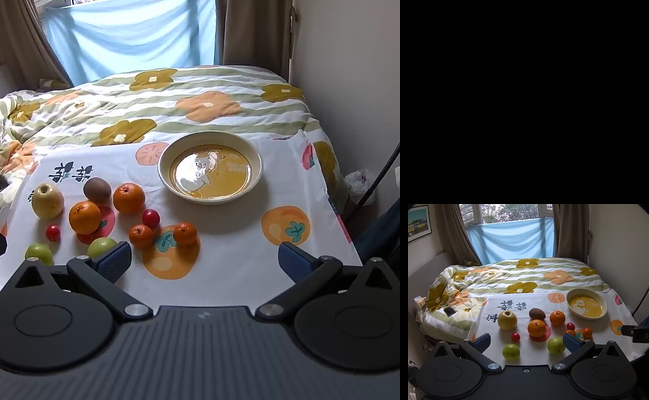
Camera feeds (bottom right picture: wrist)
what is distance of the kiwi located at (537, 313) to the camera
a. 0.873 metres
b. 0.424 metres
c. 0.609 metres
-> b. 0.424 metres
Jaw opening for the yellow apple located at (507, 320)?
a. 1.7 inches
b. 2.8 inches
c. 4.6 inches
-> b. 2.8 inches
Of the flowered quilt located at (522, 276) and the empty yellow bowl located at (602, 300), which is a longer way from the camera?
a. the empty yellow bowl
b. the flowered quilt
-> b. the flowered quilt
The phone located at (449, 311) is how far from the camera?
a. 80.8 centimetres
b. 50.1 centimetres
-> a. 80.8 centimetres
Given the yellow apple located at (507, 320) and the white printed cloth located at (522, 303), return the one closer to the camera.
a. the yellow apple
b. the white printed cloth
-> a. the yellow apple
